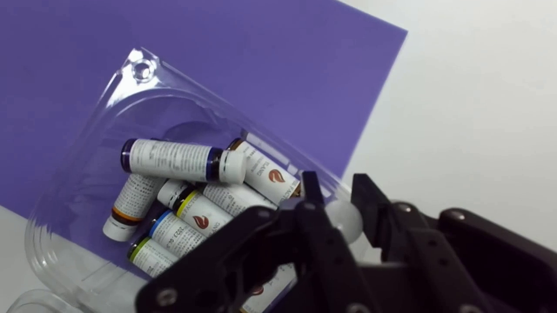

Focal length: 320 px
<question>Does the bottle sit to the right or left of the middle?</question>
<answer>Left.</answer>
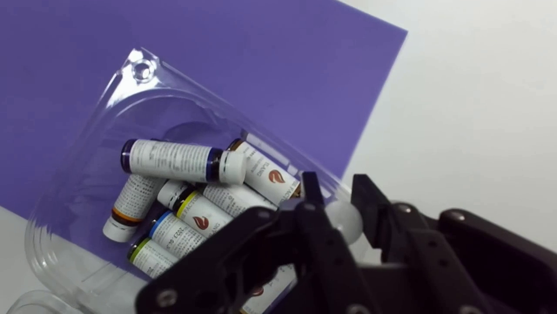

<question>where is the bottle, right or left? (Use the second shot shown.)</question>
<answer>Left.</answer>
